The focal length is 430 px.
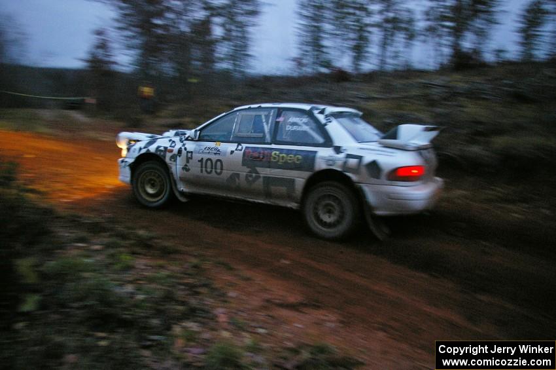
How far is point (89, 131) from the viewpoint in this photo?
15.4m

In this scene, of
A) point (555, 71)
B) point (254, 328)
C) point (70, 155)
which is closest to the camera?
point (254, 328)

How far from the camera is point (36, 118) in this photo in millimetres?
16609

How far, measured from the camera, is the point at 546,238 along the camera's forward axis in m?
5.64

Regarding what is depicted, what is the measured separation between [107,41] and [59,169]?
10.2 metres

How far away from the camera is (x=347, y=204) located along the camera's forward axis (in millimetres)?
5340

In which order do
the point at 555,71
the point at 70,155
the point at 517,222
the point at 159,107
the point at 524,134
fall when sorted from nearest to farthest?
the point at 517,222
the point at 524,134
the point at 555,71
the point at 70,155
the point at 159,107

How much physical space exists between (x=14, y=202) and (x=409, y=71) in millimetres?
12996

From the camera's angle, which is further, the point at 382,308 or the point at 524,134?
the point at 524,134

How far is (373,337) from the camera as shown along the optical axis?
3469mm

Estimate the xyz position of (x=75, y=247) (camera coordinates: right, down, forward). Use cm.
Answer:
(-198, 61, 418)

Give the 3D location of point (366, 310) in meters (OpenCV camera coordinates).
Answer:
(0.81, 1.14, 3.91)

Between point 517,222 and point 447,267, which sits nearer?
point 447,267

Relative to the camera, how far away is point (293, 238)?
572cm

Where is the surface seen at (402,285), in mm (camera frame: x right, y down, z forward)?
(1288, 1035, 4422)

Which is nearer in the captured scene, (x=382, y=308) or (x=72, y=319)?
(x=72, y=319)

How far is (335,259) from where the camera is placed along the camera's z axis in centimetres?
504

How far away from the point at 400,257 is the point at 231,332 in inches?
103

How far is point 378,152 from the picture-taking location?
5137 millimetres

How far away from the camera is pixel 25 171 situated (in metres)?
8.54

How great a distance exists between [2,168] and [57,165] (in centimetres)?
582

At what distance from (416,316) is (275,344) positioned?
1.40 m

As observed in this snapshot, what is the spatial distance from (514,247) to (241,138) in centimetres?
386
